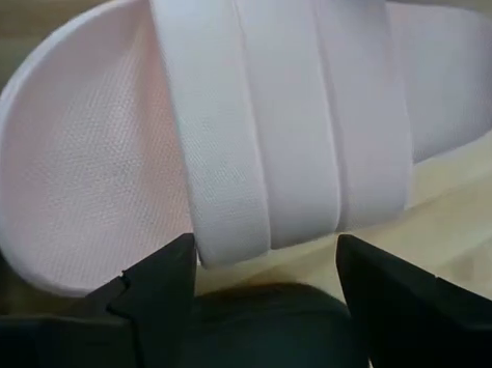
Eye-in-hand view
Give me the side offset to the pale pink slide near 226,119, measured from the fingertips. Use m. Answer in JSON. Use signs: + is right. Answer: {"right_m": -0.013}
